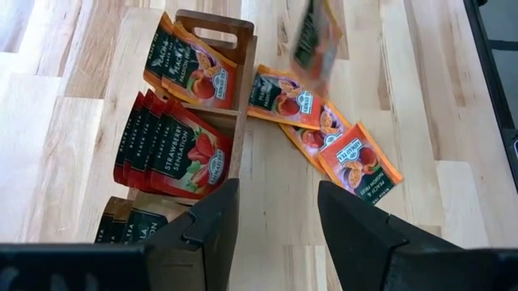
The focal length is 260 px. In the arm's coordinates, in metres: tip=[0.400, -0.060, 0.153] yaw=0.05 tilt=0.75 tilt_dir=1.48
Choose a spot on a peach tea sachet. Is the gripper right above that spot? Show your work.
Peach tea sachet: pixel (358, 168)
Where the gripper would land: (252, 228)
Error right in the image: about 0.106 m
Error up in the image: about 0.058 m
Image right, in the arm's axes = (cos(yaw), sin(yaw)) = (cos(0.05), sin(0.05)) = (0.999, 0.050)
Image up, in the arm's axes = (-sin(yaw), cos(yaw)) = (-0.050, 0.999)
Move = error right * image right + error up * image up = 0.106 * (0.999, 0.050) + 0.058 * (-0.050, 0.999) = (0.103, 0.063) m
Target = tip + move = (0.400, -0.060) + (0.103, 0.063) = (0.503, 0.003) m
Distance to move = sqrt(0.103^2 + 0.063^2) = 0.121 m
Lined up (within 0.02 m)? 0.121 >= 0.02, so no
